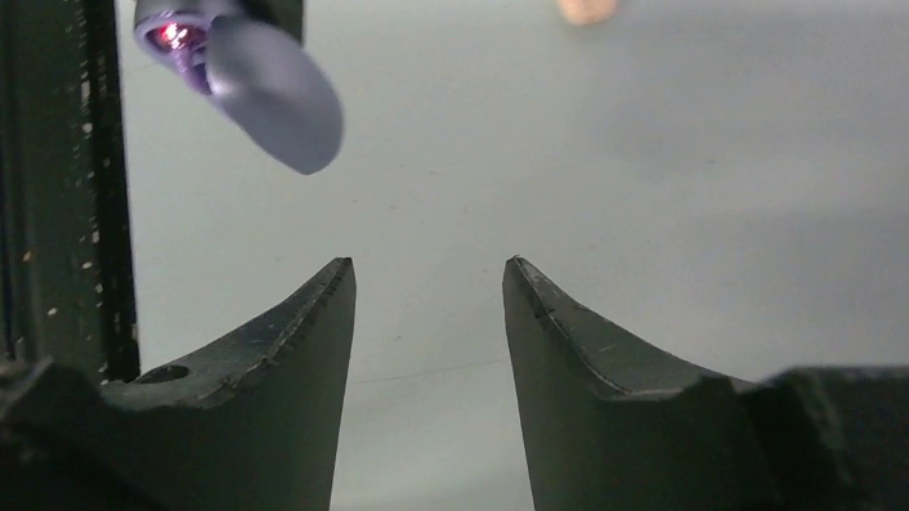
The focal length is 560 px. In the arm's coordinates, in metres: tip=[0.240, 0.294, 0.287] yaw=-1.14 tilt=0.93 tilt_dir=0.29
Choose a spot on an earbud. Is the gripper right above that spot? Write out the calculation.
Earbud: at (238, 59)
Going straight down, the gripper lands at: (363, 239)
Error right in the picture ≈ -0.048 m
Error up in the picture ≈ 0.051 m
Picture right, in the arm's axes = (cos(yaw), sin(yaw)) = (cos(-1.14), sin(-1.14)) = (0.418, -0.909)
Picture up, in the arm's axes = (-sin(yaw), cos(yaw)) = (0.909, 0.418)
Move = error right × picture right + error up × picture up = -0.048 × (0.418, -0.909) + 0.051 × (0.909, 0.418) = (0.026, 0.065) m
Target = tip + move = (0.240, 0.294) + (0.026, 0.065) = (0.266, 0.359) m
Distance to move = √(0.026² + 0.065²) = 0.070 m
Lined up (within 0.02 m)? 0.070 ≥ 0.02, so no
